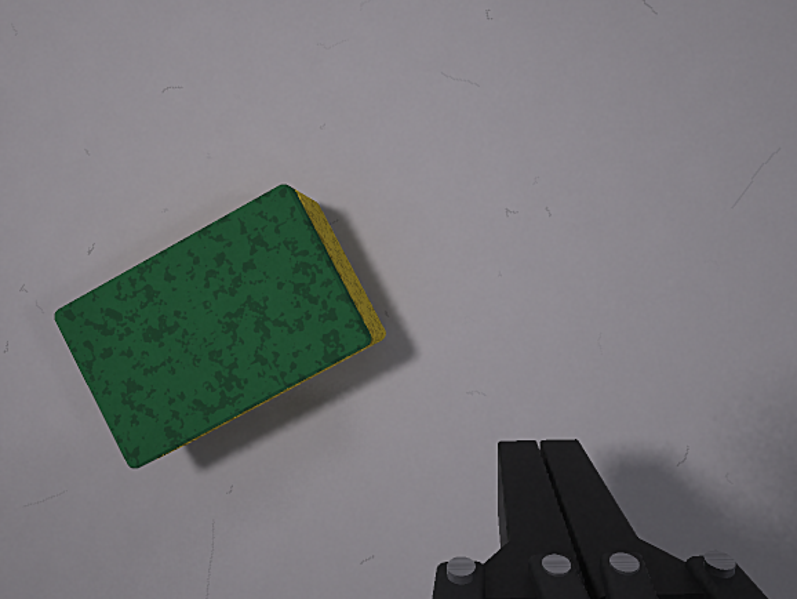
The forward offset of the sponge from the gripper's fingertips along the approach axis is sixty-one millimetres.
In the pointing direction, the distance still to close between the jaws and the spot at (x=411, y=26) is one hundred eighteen millimetres.
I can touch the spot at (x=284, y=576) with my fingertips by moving eighty-five millimetres left, eighty-five millimetres down and seventy-two millimetres forward.
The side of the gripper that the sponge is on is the left.
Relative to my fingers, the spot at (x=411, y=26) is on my left.
